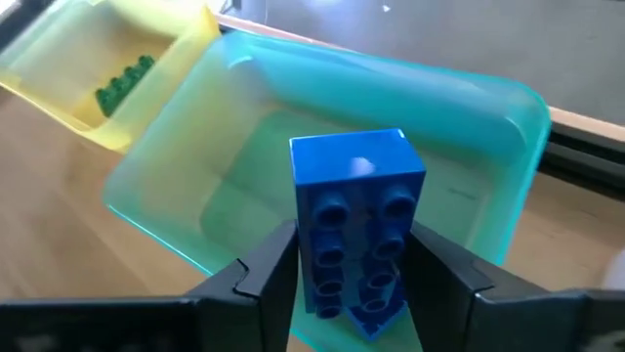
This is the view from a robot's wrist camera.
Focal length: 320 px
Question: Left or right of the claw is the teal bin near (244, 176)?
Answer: left

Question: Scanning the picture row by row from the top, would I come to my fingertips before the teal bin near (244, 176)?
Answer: no

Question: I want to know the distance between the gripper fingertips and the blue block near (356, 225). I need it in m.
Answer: 0.026

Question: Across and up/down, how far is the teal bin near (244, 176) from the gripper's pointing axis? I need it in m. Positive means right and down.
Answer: (-0.066, 0.026)

